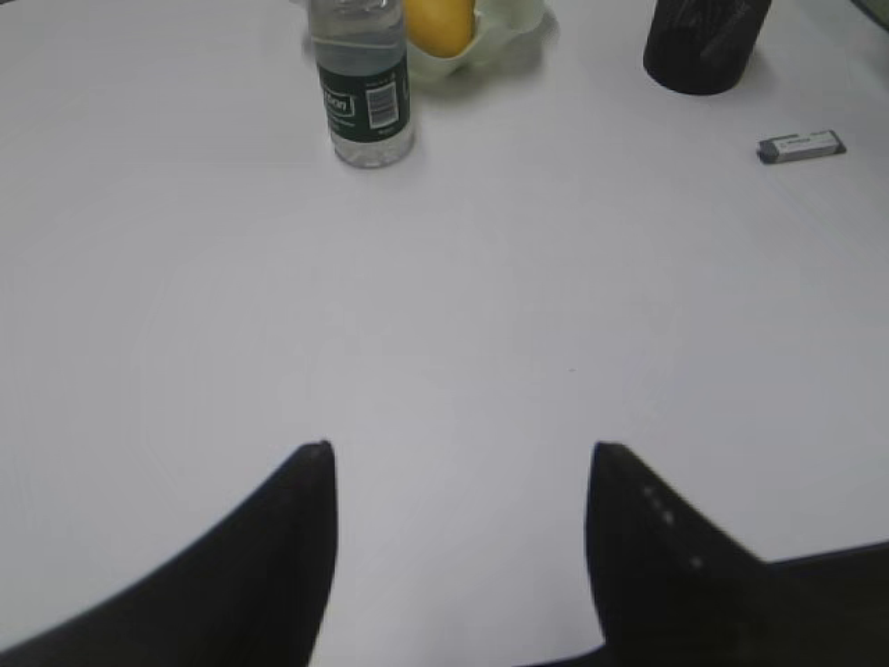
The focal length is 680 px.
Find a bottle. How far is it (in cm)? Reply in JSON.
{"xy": [359, 40], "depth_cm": 39.5}
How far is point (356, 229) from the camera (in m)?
0.436
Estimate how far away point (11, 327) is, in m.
0.387
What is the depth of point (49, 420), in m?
0.352
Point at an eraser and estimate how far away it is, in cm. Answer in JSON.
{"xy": [795, 146], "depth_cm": 48.0}
